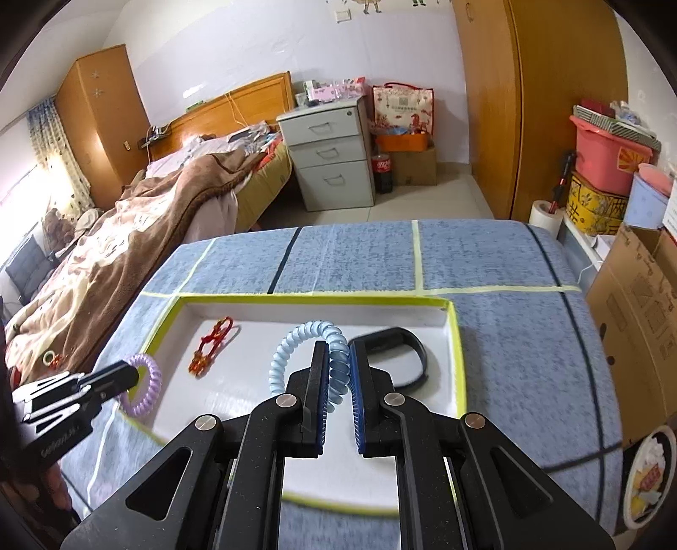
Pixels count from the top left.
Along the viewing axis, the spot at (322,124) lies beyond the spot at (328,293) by 30.8 inches.
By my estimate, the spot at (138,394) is 7.2 inches from the camera.
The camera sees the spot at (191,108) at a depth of 55.6 inches.
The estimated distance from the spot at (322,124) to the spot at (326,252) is 40.1 inches.
